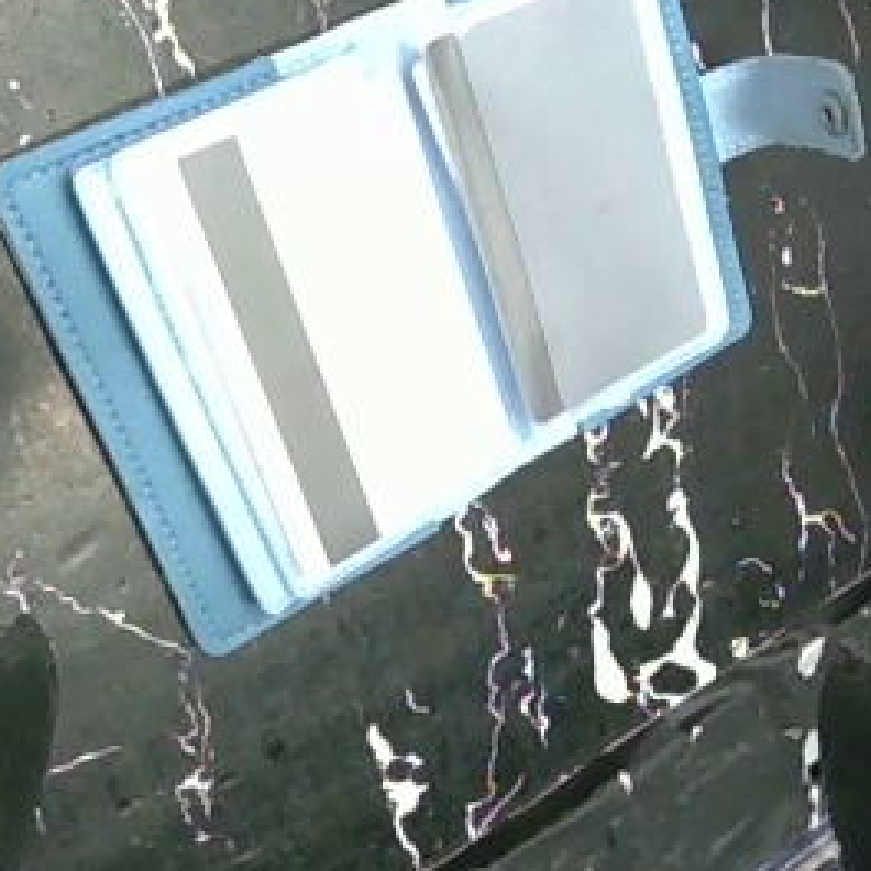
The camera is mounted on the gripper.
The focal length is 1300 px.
From the viewpoint of this photo, the card holder at x=348, y=278 is 9.9in away.
The span of the card holder at x=348, y=278 from edge to edge is 3.9in.
